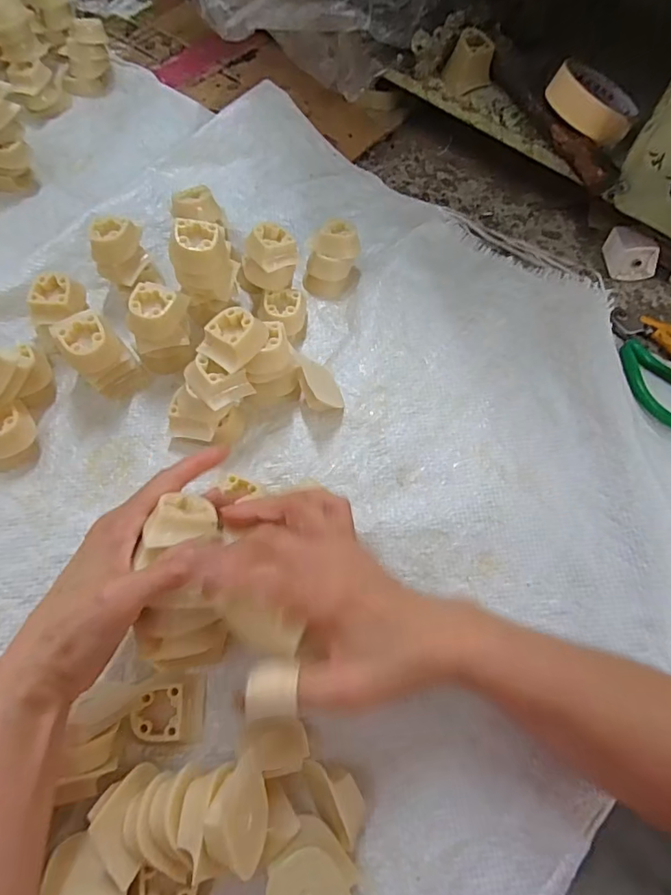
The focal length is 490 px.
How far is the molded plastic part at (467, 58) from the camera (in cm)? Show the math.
Opposite edges: (484, 33), (452, 96)
Actual size ~ 6.8 cm
Size in pixels = sqrt((484 - 452)**2 + (96 - 33)**2) = 71 px
Depth = focal length * actual size / size in pixels = 490 * 6.8 / 71 = 46.9 cm
